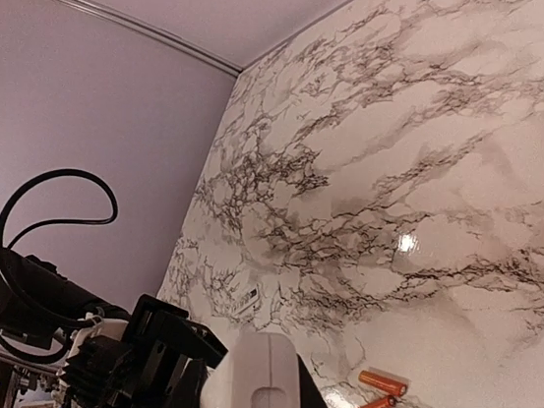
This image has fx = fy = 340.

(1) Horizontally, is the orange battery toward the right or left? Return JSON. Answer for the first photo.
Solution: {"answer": "right"}
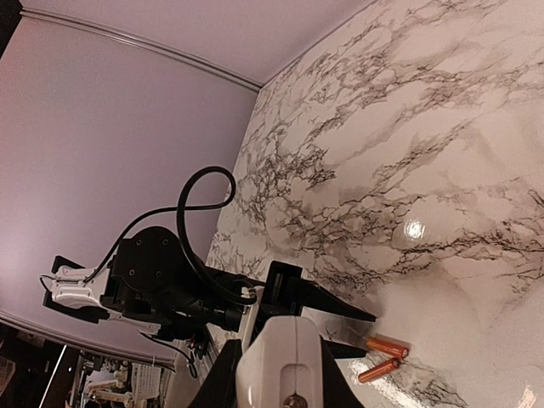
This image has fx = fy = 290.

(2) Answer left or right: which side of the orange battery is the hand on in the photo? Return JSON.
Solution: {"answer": "left"}
